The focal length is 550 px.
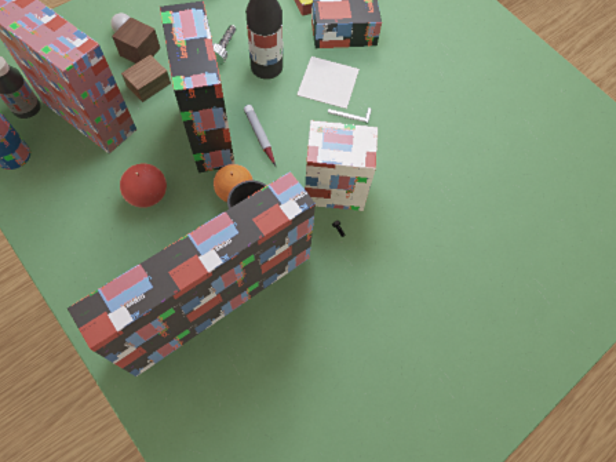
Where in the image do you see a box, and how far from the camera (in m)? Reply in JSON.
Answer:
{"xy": [346, 21], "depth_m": 0.981}

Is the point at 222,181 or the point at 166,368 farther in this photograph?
the point at 222,181

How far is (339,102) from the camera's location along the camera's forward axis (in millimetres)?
987

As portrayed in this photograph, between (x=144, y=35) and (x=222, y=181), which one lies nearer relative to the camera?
(x=222, y=181)

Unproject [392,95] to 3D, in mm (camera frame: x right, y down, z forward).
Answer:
(155, -249, 1000)

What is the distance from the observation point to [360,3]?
0.999 m

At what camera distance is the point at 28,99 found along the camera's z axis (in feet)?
3.032

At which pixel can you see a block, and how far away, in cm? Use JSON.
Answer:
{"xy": [146, 77], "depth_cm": 95.0}

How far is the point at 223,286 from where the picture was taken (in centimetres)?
72.3

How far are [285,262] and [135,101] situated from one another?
16.41 inches

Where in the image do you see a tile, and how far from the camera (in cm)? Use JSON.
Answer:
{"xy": [328, 82], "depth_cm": 100.4}

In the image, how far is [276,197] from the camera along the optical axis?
2.260ft

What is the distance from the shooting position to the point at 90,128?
34.78 inches

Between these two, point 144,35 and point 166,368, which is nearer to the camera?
point 166,368

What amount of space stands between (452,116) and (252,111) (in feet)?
1.186

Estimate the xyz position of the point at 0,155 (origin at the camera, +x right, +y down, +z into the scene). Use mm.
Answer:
(-470, -117, 870)

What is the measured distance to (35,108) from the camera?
3.111ft

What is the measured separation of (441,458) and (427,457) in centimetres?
1.9

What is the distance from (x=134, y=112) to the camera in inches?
38.06

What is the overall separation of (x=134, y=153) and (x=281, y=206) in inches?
14.68
